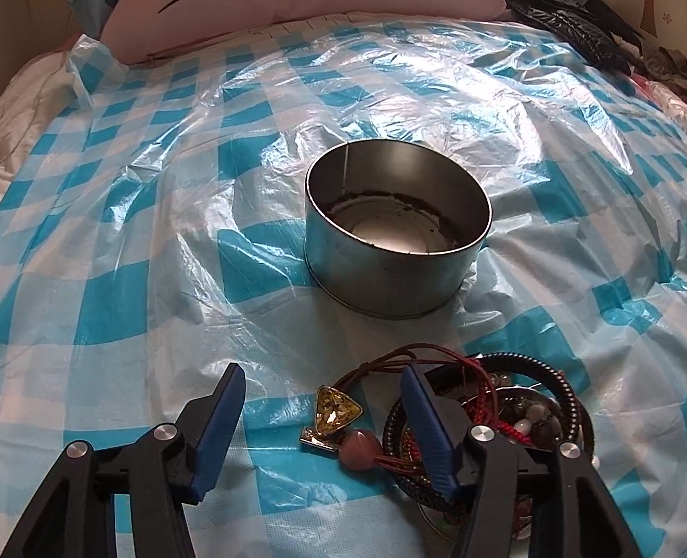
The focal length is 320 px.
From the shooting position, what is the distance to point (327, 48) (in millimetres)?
480

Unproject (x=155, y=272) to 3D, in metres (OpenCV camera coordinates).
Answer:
(-0.117, -0.005, 0.176)

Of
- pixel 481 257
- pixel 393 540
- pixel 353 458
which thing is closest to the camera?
pixel 393 540

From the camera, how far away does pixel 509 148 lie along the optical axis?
9.39 inches

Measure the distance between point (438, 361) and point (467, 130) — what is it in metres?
0.224

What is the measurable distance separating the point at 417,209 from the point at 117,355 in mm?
208

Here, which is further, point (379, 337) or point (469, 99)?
point (469, 99)

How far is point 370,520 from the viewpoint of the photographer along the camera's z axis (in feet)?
0.303

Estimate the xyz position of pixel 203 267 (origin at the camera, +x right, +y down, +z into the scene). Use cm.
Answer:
(-8.1, -0.7, 17.3)

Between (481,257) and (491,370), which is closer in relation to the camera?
(491,370)

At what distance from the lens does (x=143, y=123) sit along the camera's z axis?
1.122ft

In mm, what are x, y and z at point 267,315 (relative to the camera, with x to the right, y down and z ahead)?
(-38, 18, 159)

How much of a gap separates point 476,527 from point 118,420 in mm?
162

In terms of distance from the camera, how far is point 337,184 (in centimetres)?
19.1

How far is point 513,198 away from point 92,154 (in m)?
0.466

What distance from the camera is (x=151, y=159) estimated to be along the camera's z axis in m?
0.259

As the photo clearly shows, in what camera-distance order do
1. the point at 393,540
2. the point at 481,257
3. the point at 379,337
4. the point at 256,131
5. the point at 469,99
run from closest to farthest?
the point at 393,540, the point at 379,337, the point at 481,257, the point at 256,131, the point at 469,99

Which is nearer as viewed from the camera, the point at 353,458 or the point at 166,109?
the point at 353,458

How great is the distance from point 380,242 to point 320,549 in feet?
0.538

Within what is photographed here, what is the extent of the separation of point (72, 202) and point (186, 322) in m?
0.221

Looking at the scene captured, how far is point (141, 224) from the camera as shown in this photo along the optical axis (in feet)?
0.670

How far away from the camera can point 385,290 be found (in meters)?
0.148

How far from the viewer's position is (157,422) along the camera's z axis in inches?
4.87
